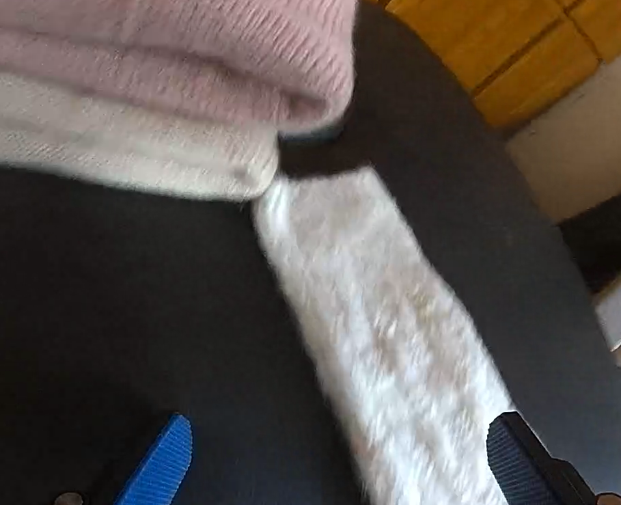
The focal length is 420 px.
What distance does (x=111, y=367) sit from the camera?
114 millimetres

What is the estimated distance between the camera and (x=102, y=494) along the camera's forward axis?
6.7 cm

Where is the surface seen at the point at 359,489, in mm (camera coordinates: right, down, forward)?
(17, 86, 133)

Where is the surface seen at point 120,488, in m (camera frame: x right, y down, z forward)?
(-0.041, 0.048, 0.070)

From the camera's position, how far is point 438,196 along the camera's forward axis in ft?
0.848

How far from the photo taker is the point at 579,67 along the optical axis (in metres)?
0.813

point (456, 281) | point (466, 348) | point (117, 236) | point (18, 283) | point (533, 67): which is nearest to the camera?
point (18, 283)

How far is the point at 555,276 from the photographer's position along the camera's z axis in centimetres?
30.2

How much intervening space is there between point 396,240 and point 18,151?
0.173 metres

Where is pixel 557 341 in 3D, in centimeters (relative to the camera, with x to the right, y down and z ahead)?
(17.9, 6.1, 25.9)

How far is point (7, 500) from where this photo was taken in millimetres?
77

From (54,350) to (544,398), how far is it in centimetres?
25.9

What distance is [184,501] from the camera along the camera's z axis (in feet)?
0.340

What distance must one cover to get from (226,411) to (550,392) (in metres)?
0.210

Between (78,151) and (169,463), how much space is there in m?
0.111

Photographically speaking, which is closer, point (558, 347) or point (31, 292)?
point (31, 292)

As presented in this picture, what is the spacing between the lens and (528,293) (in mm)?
265

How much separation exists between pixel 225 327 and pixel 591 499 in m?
0.122

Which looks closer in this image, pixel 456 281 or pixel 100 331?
pixel 100 331

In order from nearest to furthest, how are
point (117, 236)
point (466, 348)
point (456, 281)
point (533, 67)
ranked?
point (117, 236)
point (466, 348)
point (456, 281)
point (533, 67)

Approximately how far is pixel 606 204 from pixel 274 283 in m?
0.912

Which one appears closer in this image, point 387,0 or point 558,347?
point 558,347

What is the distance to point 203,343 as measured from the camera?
0.134 meters
